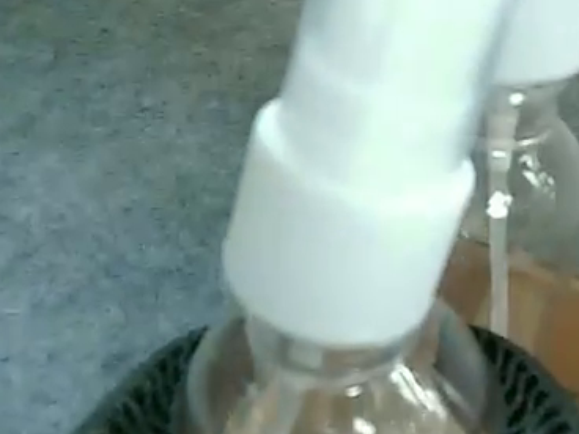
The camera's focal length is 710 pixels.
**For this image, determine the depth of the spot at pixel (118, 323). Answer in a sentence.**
I'd say 20.7cm.

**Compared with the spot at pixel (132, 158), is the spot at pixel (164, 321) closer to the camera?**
Yes.

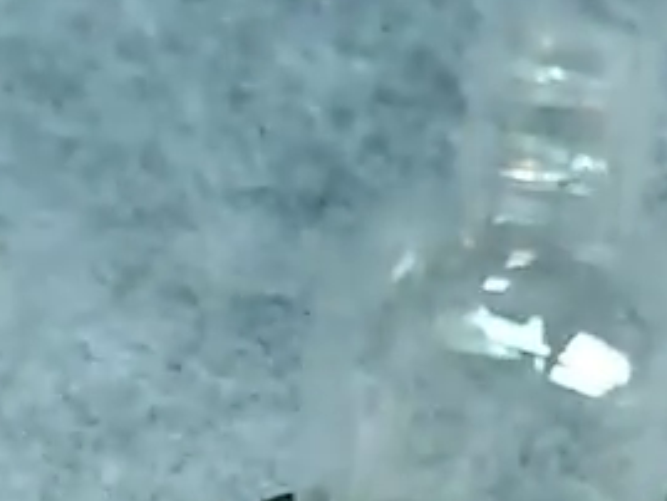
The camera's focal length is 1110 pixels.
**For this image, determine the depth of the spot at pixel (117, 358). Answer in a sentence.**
I'd say 13.8cm.

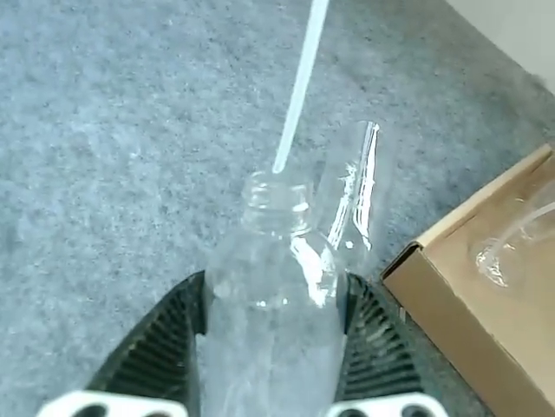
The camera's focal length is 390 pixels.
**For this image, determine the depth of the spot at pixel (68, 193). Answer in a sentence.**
I'd say 20.3cm.

